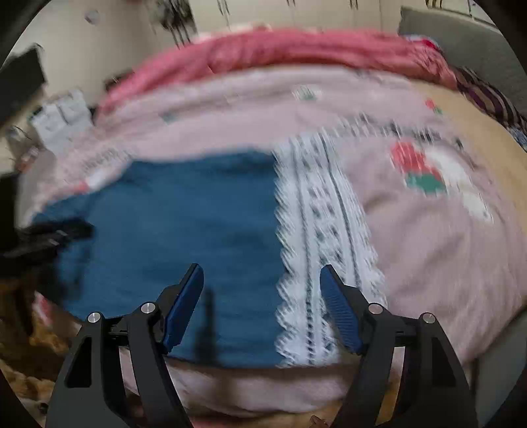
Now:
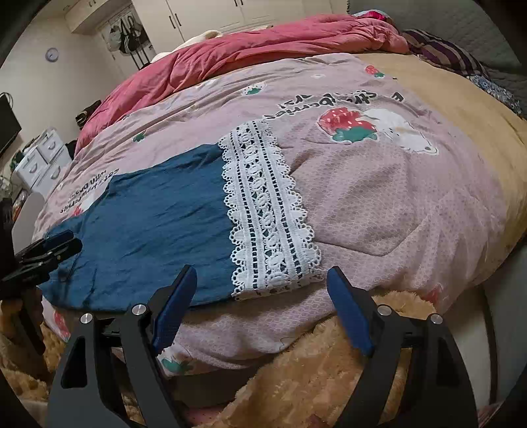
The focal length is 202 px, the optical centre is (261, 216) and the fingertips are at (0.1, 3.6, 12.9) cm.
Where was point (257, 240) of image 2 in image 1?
[314, 299]
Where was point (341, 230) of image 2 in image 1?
[410, 305]
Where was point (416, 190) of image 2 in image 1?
[473, 263]
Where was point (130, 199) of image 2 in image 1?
[151, 195]
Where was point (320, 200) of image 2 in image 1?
[394, 262]
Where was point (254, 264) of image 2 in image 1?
[309, 333]
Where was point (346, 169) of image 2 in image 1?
[421, 228]
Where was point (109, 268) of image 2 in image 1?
[119, 270]
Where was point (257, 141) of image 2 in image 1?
[325, 165]
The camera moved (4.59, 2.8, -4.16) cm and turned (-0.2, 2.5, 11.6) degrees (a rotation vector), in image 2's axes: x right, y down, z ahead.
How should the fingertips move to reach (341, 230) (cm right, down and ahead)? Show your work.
Match in image 1: (410, 305)
Lens distortion: too large to triangulate
Depth ≈ 14.9 cm
Right of the camera ≈ 6.2 cm
Down from the camera ≈ 1.1 cm
From the fingertips = (right, down, depth) - fingertips = (6.2, 1.1, 14.9) - (0.1, 3.6, 12.9) = (6.1, -2.5, 2.0) cm
Is that point where the fingertips would close? no
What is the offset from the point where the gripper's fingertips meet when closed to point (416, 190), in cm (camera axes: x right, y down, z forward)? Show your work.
Match in image 1: (473, 263)
Lens distortion: too large to triangulate
Depth ≈ 14.8 cm
Right of the camera ≈ 14.5 cm
Down from the camera ≈ -2.5 cm
From the fingertips = (right, down, depth) - fingertips = (14.5, -2.5, 14.8) - (0.1, 3.6, 12.9) = (14.4, -6.1, 1.9) cm
Is that point where the fingertips would close? no
